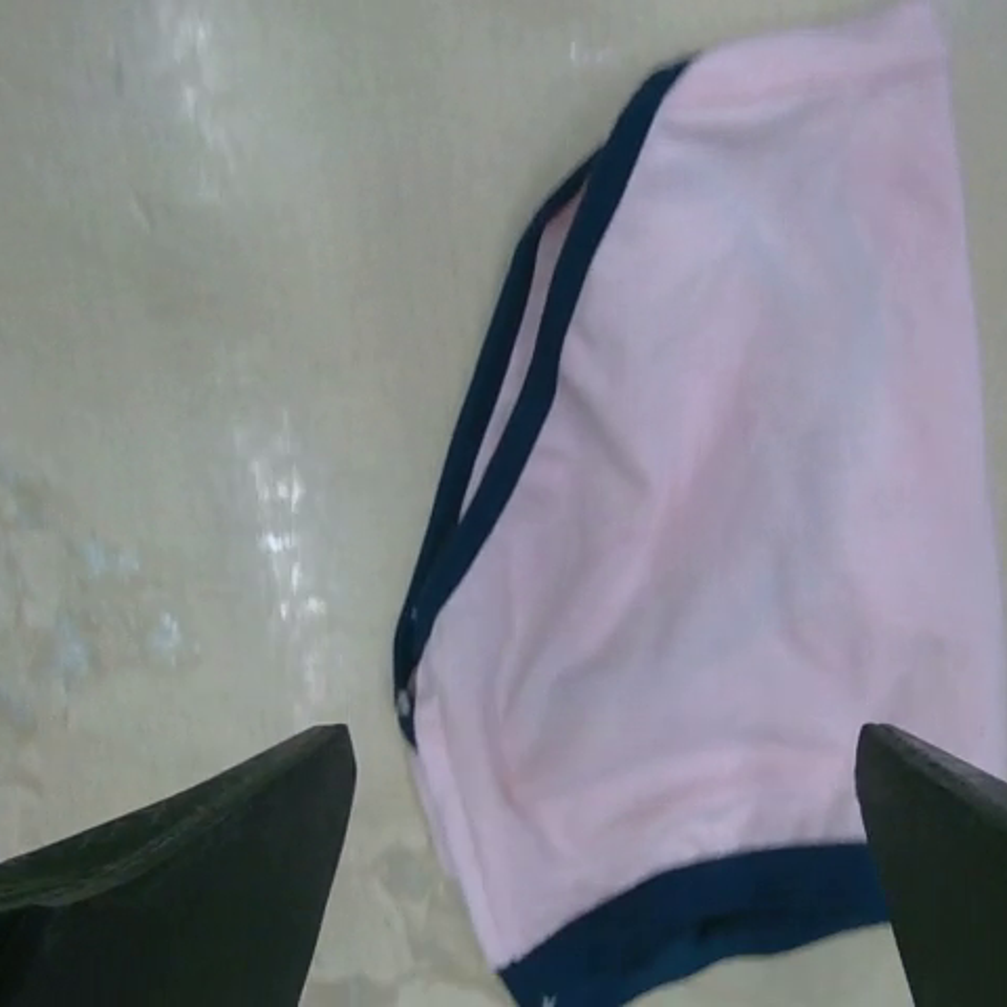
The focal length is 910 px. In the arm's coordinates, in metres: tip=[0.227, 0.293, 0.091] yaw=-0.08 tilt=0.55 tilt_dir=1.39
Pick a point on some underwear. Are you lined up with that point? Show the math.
Underwear: at (708, 588)
Going straight down, the gripper lands at: (581, 597)
Offset right in the picture ≈ 0.032 m
Offset up in the picture ≈ 0.003 m
Picture right, in the arm's axes = (cos(yaw), sin(yaw)) = (cos(-0.08), sin(-0.08)) = (0.997, -0.080)
Picture up, in the arm's axes = (-sin(yaw), cos(yaw)) = (0.080, 0.997)
Move = offset right * picture right + offset up * picture up = 0.032 * (0.997, -0.080) + 0.003 * (0.080, 0.997) = (0.032, 0.000) m
Goal = tip + move = (0.227, 0.293) + (0.032, 0.000) = (0.259, 0.293) m
Distance to move = sqrt(0.032^2 + 0.000^2) = 0.032 m
Lined up (within 0.02 m)? 0.032 >= 0.02, so no
